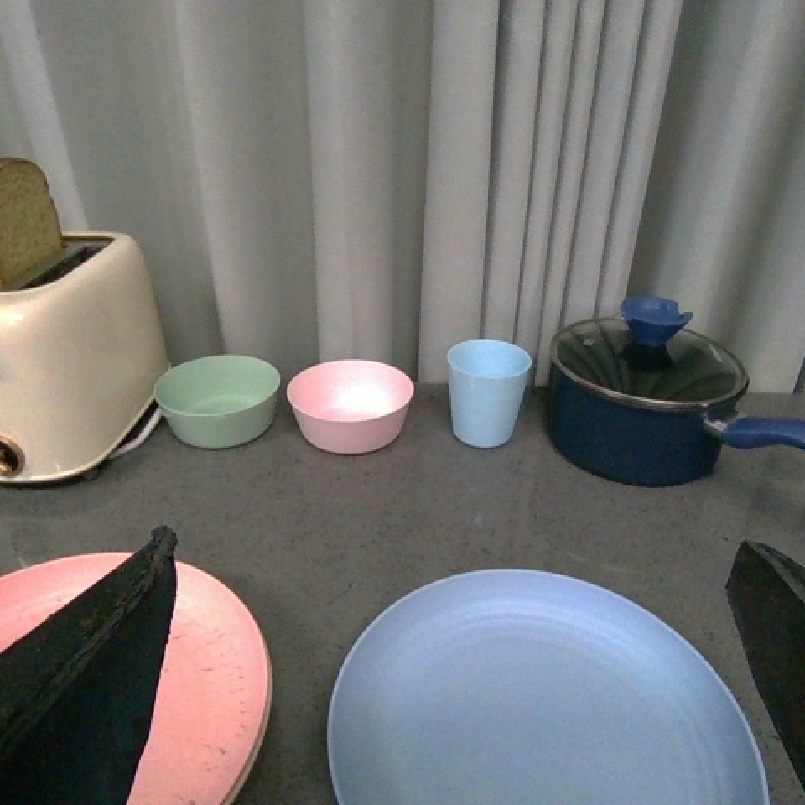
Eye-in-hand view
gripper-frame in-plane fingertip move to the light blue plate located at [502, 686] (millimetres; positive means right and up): [57, -272]
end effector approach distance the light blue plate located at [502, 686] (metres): 0.19
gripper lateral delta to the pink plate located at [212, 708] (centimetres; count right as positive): -11
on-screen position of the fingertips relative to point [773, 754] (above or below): above
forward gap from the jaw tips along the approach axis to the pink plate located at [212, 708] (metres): 0.16
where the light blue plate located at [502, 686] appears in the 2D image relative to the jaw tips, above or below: below
